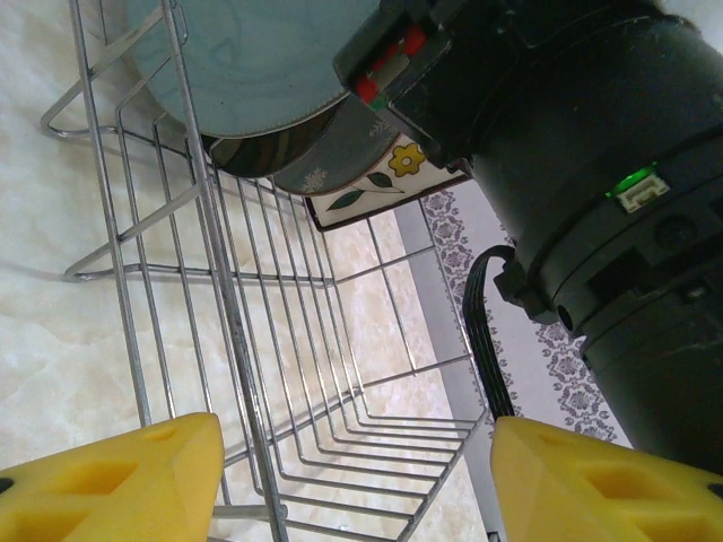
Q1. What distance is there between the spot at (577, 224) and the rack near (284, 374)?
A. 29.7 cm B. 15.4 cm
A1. A

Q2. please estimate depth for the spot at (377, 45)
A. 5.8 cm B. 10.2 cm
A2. B

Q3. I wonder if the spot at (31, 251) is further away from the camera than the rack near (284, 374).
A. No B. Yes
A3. A

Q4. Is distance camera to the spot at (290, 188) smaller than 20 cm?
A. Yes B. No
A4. B

